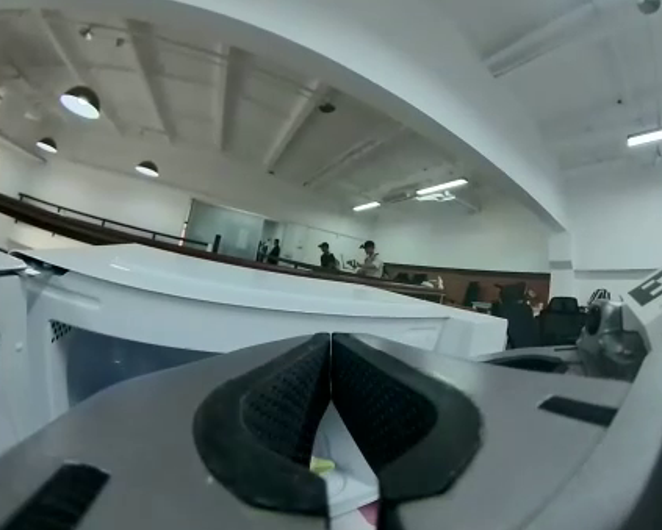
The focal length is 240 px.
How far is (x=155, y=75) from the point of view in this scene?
2.45 m

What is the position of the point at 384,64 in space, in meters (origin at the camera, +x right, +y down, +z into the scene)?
(0.368, -1.311, 1.194)

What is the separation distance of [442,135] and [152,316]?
2.05 meters

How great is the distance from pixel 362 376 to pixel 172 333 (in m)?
0.11

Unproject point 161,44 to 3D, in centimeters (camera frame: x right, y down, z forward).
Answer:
(-232.8, -283.6, 186.8)

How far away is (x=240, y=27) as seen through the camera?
2.640 ft

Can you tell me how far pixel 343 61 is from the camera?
1056 millimetres

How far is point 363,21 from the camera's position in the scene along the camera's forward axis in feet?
3.60

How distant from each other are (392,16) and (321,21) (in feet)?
2.45

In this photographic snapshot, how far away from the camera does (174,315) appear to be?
0.12 metres

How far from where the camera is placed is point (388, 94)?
1.25 metres

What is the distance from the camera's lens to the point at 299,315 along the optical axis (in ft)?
0.53

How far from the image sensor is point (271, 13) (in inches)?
32.49

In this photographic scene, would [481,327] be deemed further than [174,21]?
No

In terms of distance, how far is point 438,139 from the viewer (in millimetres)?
1655

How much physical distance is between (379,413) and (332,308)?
9.7 cm

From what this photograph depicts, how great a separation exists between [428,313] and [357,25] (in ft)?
6.05

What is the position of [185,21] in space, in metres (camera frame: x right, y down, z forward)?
(-0.808, -1.271, 0.719)
